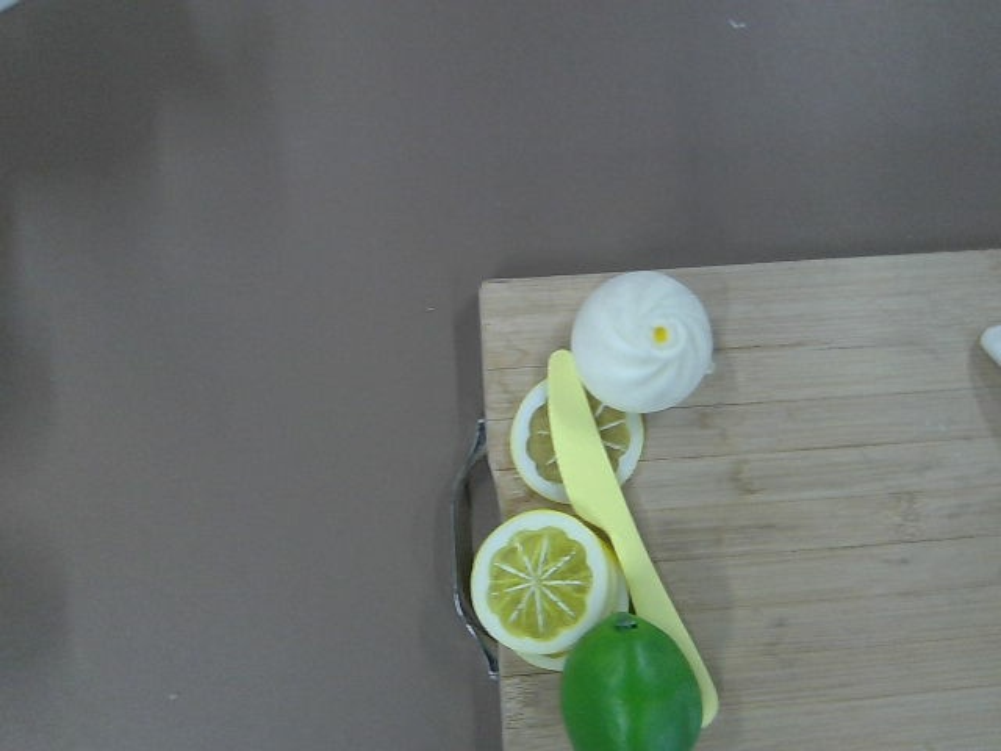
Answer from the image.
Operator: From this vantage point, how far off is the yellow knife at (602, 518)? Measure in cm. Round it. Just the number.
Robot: 31
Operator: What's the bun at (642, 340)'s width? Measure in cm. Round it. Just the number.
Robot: 6
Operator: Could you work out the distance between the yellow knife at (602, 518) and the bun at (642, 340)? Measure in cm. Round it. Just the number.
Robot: 8
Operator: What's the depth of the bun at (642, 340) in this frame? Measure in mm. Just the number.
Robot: 289
